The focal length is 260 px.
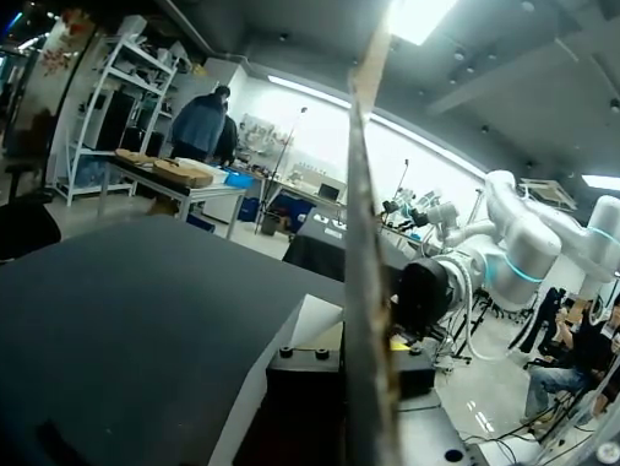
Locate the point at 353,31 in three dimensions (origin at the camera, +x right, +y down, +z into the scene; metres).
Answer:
(0.484, -2.851, 2.785)

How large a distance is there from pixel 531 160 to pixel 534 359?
3.94 m

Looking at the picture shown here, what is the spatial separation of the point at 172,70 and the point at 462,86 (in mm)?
3721

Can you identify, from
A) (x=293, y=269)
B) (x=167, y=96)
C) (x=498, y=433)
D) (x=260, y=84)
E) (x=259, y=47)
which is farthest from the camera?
(x=260, y=84)

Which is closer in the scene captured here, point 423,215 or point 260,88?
point 423,215

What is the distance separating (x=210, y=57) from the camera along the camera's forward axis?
3.56 m

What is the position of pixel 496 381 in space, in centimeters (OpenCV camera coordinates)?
(163.7, 138.7, 159.2)

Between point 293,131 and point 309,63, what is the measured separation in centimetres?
131.1

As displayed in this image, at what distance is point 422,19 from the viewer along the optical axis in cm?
133.5

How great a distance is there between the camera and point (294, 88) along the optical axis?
4336 millimetres

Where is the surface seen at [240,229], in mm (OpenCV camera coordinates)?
(-995, -44, 3608)

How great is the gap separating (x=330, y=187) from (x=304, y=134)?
3.636 ft

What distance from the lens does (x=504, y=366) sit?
1894 mm

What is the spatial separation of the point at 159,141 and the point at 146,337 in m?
3.67

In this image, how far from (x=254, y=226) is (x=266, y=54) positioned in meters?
3.02

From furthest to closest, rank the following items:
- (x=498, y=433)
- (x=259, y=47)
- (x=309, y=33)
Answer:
(x=259, y=47) > (x=309, y=33) > (x=498, y=433)

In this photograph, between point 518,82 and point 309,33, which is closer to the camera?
point 518,82

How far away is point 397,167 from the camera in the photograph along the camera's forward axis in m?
4.51

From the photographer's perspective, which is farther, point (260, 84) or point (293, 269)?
point (260, 84)

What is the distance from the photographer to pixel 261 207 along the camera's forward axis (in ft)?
13.64

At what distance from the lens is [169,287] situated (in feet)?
1.30

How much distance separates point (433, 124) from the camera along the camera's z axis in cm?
395.5

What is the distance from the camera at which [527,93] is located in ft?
6.76
